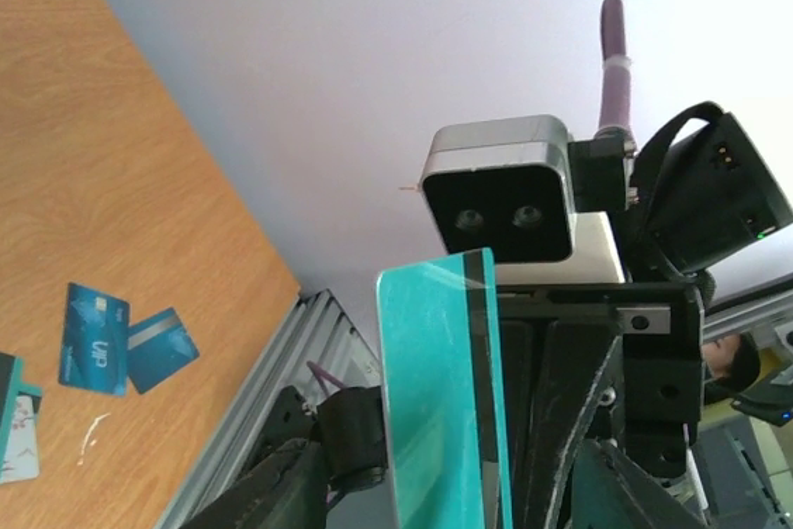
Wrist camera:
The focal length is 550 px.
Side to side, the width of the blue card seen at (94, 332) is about 1.8 inches.
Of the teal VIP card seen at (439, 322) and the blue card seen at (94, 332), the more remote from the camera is the blue card.
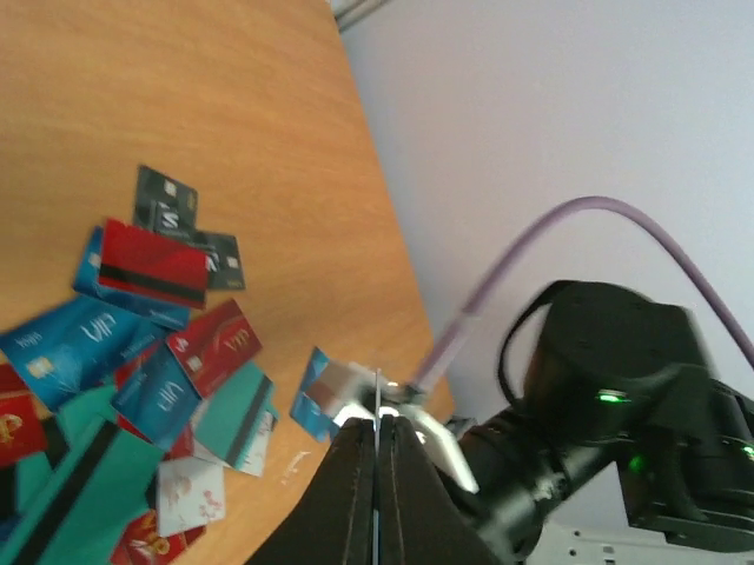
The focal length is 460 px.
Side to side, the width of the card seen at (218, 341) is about 2.1 inches.
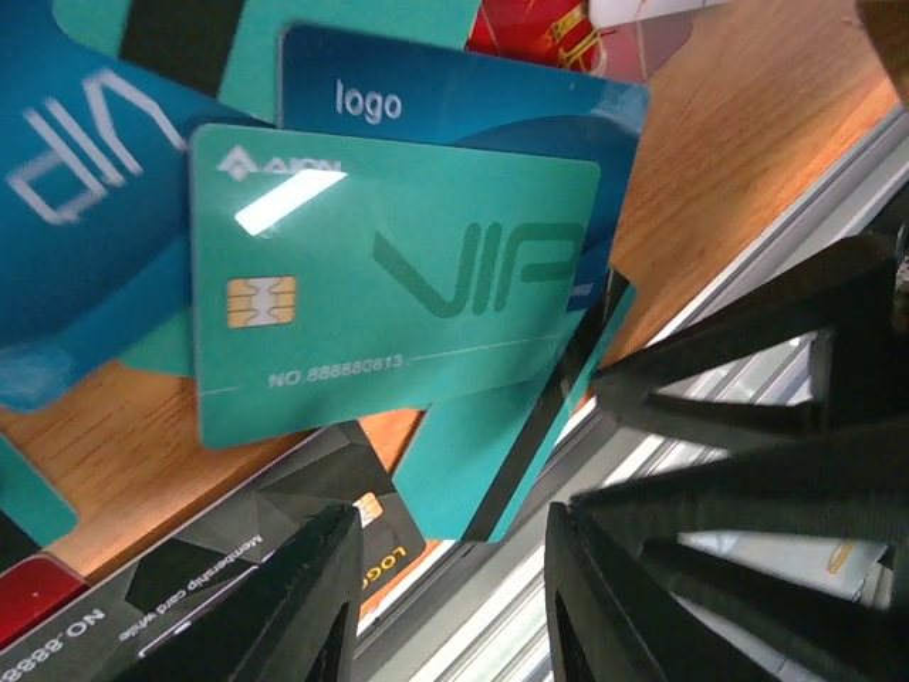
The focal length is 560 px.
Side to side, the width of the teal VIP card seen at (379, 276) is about 2.1 inches.
